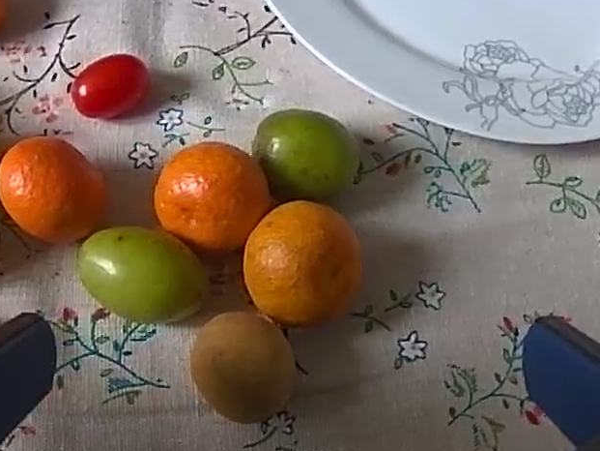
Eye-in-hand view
If you numbered the oval green fruit located at column 142, row 274 and the tangerine located at column 301, row 262 from right to left, which would get number 1: the oval green fruit located at column 142, row 274 or the tangerine located at column 301, row 262?
The tangerine
Is pulling the oval green fruit located at column 142, row 274 to the right in the photo a way to move it away from the brown kiwi?
No
